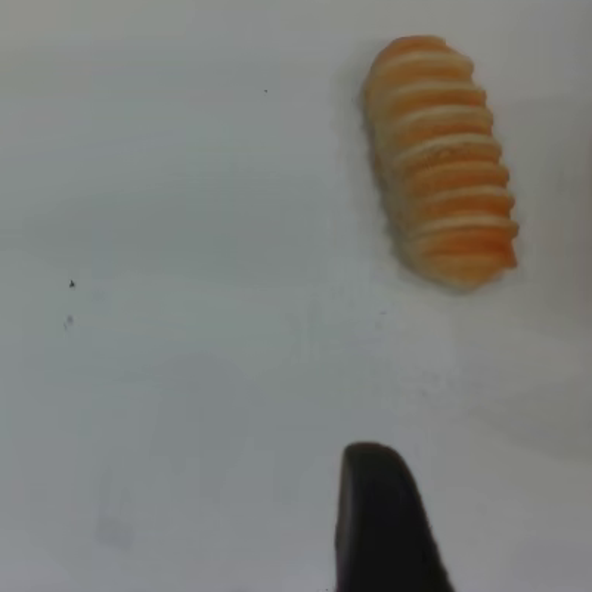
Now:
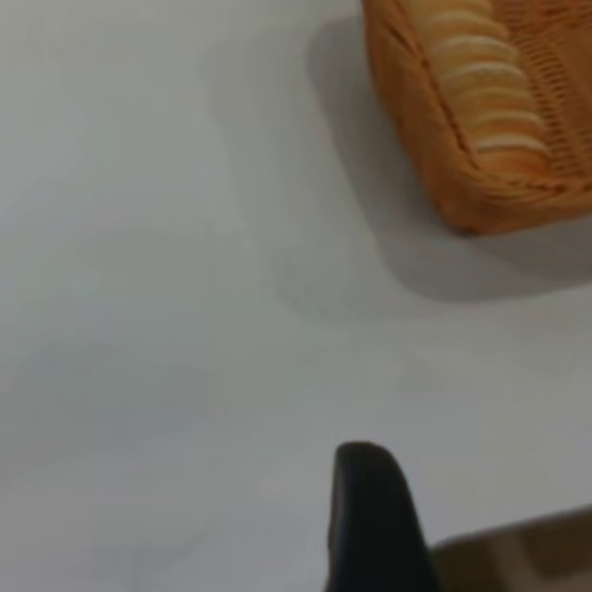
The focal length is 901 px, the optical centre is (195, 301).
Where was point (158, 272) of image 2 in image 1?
[313, 365]
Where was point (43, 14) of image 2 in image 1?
[258, 54]
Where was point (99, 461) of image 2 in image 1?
[215, 550]
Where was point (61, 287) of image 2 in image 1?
[215, 359]
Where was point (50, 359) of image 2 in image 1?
[190, 433]
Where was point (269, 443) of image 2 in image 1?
hidden
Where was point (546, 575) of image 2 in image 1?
out of view
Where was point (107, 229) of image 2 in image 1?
[272, 307]
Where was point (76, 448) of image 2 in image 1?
[195, 531]
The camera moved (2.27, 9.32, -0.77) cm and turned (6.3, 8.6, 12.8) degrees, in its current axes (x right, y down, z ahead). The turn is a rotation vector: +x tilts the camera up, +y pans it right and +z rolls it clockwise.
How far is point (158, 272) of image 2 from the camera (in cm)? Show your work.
Same point in image 1: (313, 365)
Lens distortion: small
Corrected for the turn = (313, 365) rotated by (-6.3, -8.6, -12.8) degrees = (201, 451)
Shift in y = 451 − 272 = 179 px
Pixels from centre = 451 − 301 = 150 px
Depth = (focal length × move down − pixels from centre × move ahead) ÷ shift = (901 × 9.32 − 150 × (-0.77)) ÷ 179 = (8397.32 − (-115.5)) ÷ 179 = 8512.82 ÷ 179 = 47.6 cm
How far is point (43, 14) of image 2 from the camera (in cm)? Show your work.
Same point in image 1: (258, 54)
Lens distortion: small
Corrected for the turn = (258, 54) rotated by (-6.3, -8.6, -12.8) degrees = (79, 164)
Shift in y = 164 − 14 = 150 px
Pixels from centre = 164 − 301 = -137 px
Depth = (focal length × move down − pixels from centre × move ahead) ÷ shift = (901 × 9.32 − (-137) × (-0.77)) ÷ 150 = (8397.32 − 105.49) ÷ 150 = 8291.83 ÷ 150 = 55.3 cm
